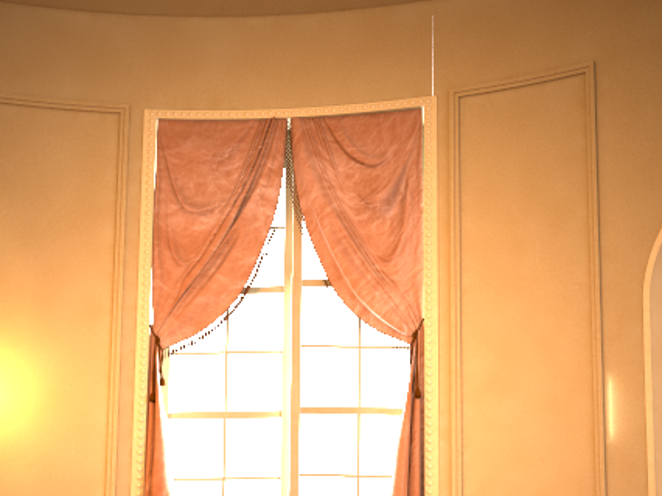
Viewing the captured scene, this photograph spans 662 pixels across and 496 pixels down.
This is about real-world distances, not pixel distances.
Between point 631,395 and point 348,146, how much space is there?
1852mm

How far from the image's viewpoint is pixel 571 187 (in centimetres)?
625

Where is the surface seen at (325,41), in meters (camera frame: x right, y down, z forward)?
(-0.03, -1.00, 6.92)

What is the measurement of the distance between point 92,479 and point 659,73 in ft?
10.2

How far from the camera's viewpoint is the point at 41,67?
22.4ft

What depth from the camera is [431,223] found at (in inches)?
256

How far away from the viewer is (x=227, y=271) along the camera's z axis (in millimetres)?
6590

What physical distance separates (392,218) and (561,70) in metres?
1.02

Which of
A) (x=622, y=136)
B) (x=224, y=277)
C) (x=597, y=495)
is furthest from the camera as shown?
(x=224, y=277)

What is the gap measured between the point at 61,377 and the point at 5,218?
0.81 meters

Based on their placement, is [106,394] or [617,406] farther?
[106,394]

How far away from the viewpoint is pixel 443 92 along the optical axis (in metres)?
6.67

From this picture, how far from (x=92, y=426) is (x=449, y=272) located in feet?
5.92

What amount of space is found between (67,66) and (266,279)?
4.64 feet

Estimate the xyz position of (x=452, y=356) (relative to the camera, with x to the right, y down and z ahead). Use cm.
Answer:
(55, 49, 625)

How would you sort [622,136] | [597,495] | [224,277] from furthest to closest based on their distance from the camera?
[224,277], [622,136], [597,495]

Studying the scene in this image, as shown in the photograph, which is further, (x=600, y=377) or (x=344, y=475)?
(x=344, y=475)

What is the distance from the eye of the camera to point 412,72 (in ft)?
22.2

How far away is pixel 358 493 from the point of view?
20.9 feet

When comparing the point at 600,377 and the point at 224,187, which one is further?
the point at 224,187

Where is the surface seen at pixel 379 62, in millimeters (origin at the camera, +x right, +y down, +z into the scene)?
(235, -881, 6818)

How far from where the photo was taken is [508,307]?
623 cm

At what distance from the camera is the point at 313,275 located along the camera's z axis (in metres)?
6.68
